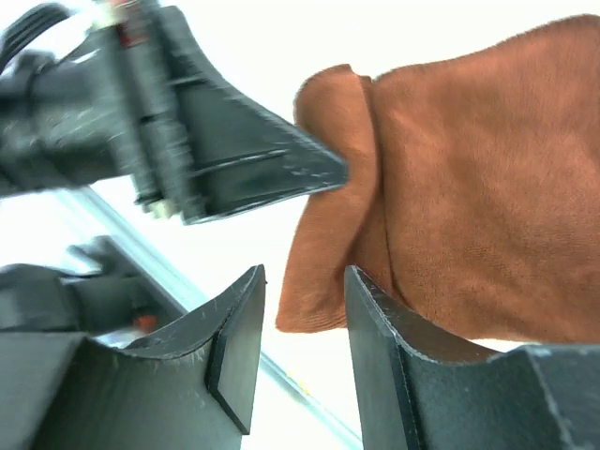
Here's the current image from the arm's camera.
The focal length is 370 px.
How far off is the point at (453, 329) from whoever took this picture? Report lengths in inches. 7.7 in
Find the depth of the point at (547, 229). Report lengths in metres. 0.172 m
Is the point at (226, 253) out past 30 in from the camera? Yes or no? no
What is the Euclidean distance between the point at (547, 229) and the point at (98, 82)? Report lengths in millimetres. 209 mm
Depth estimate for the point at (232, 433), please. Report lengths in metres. 0.088 m
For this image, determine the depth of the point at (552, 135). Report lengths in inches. 6.6 in
